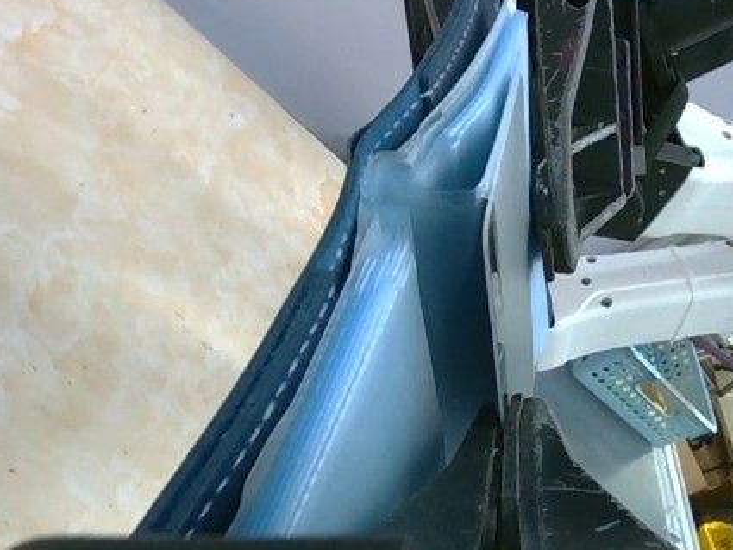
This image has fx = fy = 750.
| the point at (47, 18) depth (from camera) | 20.9 in |
| distance from camera to the point at (494, 497) | 3.6 in |
| farther object (the point at (21, 307) | the point at (147, 180)) | the point at (147, 180) |
| closer to camera (the point at (333, 352) vs the point at (283, 47)) | the point at (333, 352) |
| distance camera to the point at (482, 421) | 4.9 in |
| the point at (482, 421) distance from the point at (21, 307) | 13.2 in |
